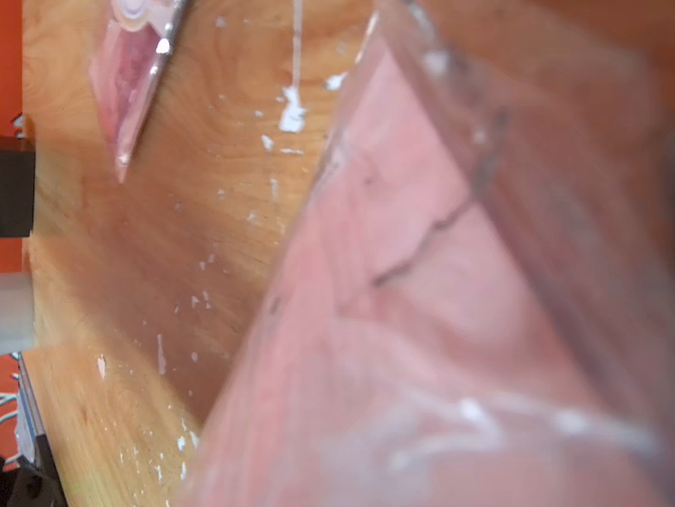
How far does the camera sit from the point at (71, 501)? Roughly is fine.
~35 centimetres
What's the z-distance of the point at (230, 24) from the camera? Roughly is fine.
~14 centimetres
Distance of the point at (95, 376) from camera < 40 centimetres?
Yes
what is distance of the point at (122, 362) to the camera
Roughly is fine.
~24 centimetres
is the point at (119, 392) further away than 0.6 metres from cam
No
